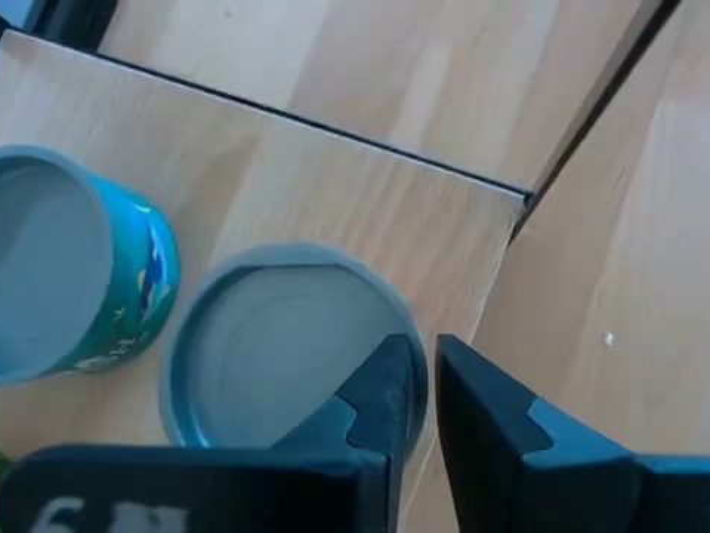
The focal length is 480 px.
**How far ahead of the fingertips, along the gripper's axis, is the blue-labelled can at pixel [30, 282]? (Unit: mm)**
Approximately 26 mm.

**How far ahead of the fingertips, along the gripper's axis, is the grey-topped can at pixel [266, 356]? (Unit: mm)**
Approximately 17 mm.

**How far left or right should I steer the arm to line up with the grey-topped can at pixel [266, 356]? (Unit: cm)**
3.9 cm to the left.

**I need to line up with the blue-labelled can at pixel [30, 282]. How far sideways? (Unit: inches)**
About 4.2 in to the left.

